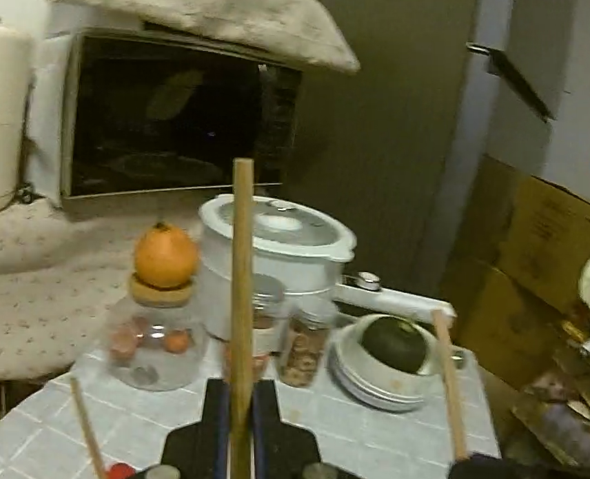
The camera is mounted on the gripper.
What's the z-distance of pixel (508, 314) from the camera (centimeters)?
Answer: 115.5
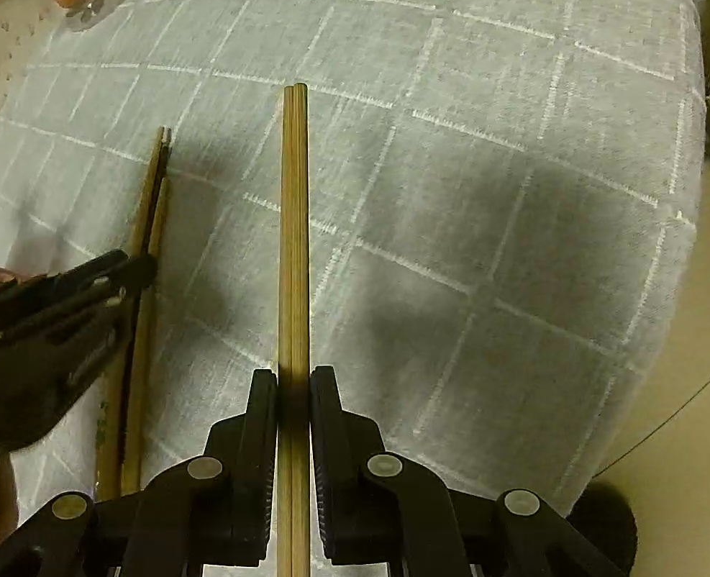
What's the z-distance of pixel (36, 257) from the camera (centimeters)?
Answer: 27.9
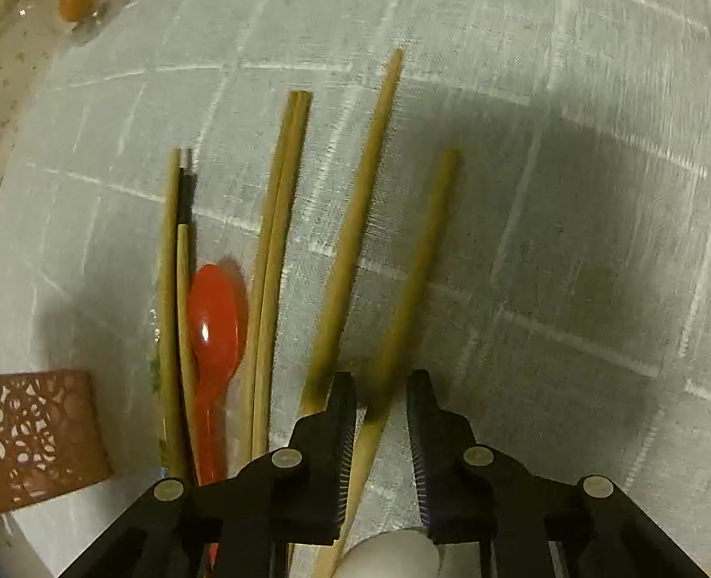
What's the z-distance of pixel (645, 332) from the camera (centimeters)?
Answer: 9.7
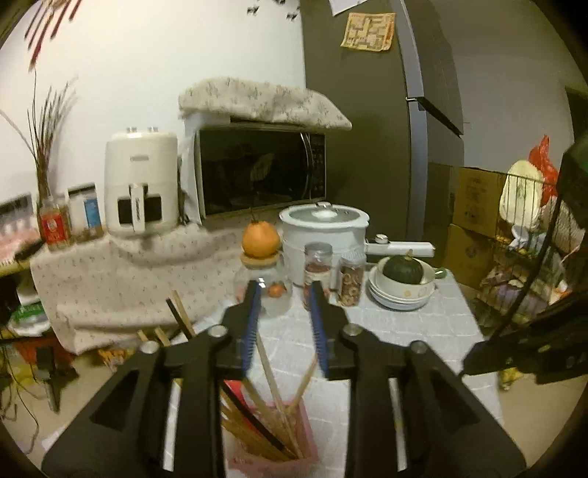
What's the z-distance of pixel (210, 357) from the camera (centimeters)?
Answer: 6.5
